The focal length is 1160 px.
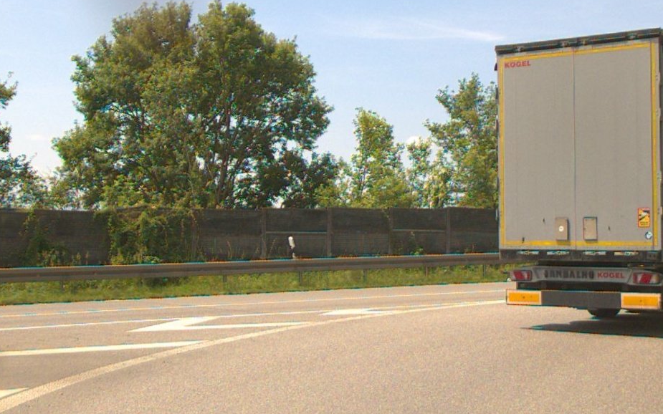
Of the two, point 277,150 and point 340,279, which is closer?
point 340,279

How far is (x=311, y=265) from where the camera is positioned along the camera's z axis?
97.7 ft

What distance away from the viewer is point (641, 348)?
46.7 feet

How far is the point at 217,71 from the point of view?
138ft

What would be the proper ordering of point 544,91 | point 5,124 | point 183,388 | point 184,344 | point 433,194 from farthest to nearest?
1. point 5,124
2. point 433,194
3. point 544,91
4. point 184,344
5. point 183,388

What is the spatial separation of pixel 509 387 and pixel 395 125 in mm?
28332

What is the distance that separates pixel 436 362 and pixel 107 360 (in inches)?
143

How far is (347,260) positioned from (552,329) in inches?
554

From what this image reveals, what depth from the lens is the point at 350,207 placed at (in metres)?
33.6

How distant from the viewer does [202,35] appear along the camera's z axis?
40.4 meters

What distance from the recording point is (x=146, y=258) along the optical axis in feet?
93.1

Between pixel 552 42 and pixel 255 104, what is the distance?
25857mm

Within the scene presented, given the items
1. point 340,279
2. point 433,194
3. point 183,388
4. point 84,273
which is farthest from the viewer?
point 433,194

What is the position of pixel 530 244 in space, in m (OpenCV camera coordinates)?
(2.79, 0.51, 16.22)

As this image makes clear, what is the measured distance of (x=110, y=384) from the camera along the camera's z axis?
35.9 feet

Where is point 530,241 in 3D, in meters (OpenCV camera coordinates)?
(2.80, 0.46, 16.24)

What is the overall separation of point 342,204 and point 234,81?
6760 mm

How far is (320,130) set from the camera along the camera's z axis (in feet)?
139

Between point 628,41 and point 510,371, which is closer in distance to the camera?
point 510,371

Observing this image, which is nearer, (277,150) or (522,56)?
(522,56)

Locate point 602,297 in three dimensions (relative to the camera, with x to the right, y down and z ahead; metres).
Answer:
(3.68, 1.17, 15.62)

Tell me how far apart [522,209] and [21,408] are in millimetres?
8759

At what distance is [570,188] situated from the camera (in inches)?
622
